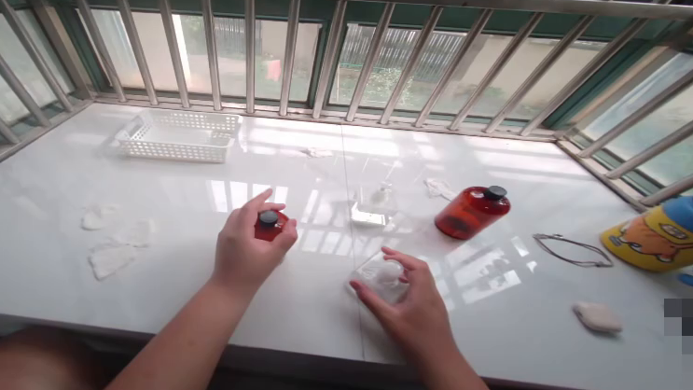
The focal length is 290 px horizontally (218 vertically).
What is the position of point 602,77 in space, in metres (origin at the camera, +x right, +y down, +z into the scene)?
(0.629, -0.401, 0.830)

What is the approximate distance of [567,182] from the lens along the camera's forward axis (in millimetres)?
941

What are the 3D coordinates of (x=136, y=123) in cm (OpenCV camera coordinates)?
(-50.7, -21.9, 58.1)

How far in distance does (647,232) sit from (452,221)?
29.2 cm

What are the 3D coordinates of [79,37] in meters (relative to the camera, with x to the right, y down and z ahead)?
(-0.714, -0.548, 0.544)

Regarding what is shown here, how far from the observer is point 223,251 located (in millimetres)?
367

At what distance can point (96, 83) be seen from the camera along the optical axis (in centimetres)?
67.9

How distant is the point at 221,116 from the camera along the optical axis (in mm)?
658

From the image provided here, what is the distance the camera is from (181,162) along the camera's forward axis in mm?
617

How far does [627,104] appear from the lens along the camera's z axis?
0.863 meters

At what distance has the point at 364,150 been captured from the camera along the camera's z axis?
2.520ft

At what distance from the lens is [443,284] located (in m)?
1.649

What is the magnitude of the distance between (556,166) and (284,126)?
0.772m

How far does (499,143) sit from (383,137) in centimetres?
34.5

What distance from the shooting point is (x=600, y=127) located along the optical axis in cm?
93.1
